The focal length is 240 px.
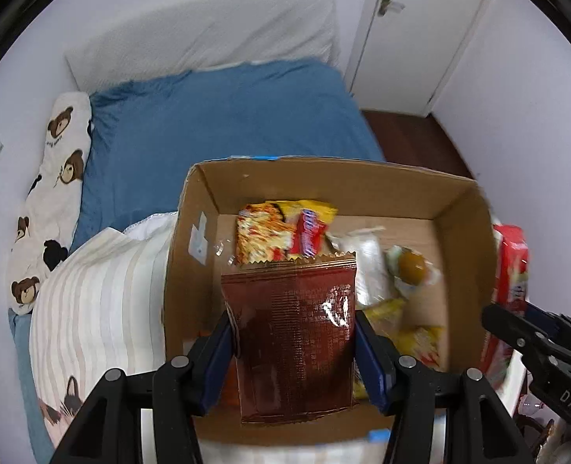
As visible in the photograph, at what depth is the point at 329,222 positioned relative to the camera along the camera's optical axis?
0.953ft

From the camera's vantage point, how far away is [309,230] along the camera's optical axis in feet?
0.873

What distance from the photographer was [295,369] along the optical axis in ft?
0.295

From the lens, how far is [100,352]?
0.219m

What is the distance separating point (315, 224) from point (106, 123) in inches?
48.14

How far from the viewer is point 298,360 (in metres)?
0.091

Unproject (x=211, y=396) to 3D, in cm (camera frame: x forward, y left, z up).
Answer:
(6.6, 2.6, -5.6)

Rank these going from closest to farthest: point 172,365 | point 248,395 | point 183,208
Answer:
1. point 172,365
2. point 248,395
3. point 183,208

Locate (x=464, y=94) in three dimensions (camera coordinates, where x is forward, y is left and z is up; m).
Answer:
(1.271, -1.392, 1.130)

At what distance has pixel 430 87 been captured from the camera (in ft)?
4.835

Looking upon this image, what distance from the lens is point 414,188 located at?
25.7 cm

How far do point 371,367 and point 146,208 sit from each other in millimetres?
835

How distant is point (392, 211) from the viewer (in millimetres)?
309

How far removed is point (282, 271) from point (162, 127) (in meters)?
1.036

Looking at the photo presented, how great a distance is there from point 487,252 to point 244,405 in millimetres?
298

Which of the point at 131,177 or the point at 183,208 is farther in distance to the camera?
the point at 131,177

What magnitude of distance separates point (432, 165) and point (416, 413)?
1.894 metres

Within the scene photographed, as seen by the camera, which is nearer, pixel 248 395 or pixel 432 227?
pixel 248 395

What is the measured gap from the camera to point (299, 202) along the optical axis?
28.7 centimetres

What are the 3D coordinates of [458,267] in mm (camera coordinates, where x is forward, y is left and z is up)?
(267, -238, -44)

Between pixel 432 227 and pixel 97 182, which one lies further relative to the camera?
pixel 97 182

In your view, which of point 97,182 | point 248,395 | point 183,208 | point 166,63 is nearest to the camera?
point 248,395

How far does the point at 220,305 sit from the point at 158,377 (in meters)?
0.220
